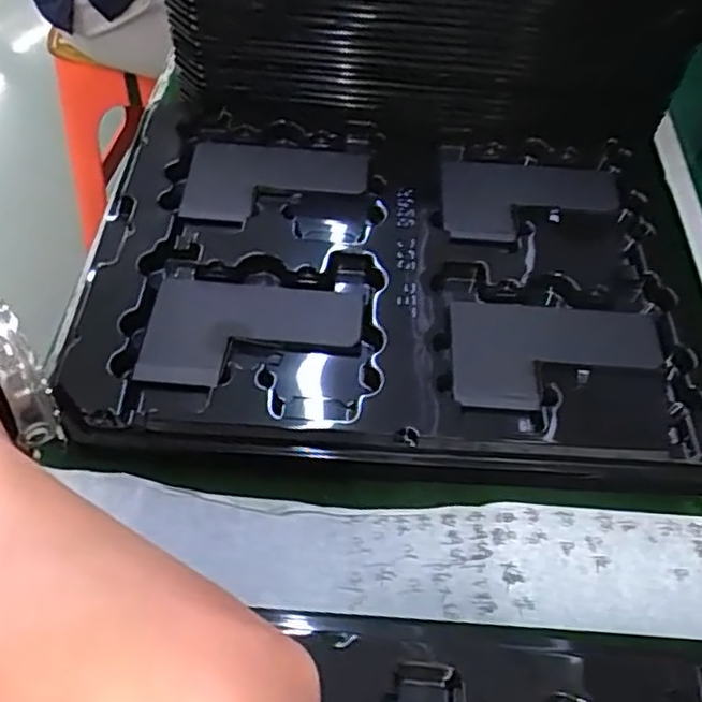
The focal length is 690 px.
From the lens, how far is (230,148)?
1.273 ft

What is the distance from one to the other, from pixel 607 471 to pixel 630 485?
0.014 meters

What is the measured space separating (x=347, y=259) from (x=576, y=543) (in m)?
0.164

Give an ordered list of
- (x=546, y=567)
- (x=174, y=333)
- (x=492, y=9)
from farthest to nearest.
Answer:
(x=492, y=9) → (x=174, y=333) → (x=546, y=567)

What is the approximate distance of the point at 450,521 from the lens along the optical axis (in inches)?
11.23

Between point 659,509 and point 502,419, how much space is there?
7.7 cm

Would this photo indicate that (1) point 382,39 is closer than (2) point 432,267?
No

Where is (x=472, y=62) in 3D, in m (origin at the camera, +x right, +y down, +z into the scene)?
(0.072, -0.170, 0.406)

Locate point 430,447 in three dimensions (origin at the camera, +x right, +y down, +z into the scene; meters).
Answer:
(0.033, 0.039, 0.280)

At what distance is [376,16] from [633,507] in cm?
28.4

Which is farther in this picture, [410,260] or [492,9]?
[492,9]

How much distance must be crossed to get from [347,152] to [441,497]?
8.07 inches

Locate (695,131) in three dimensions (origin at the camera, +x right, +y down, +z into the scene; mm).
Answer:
(210, -134, 419)

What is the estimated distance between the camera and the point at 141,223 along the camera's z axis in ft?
1.100

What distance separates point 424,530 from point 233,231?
0.570 feet

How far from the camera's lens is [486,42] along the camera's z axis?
39.9 centimetres

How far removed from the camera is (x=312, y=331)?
1.025ft

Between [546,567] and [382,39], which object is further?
[382,39]

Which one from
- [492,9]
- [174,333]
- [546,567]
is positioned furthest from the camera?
[492,9]

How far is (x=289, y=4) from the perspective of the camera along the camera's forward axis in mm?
373

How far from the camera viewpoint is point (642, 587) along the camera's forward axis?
273mm

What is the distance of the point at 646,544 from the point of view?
28.4 centimetres

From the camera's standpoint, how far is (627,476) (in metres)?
0.294
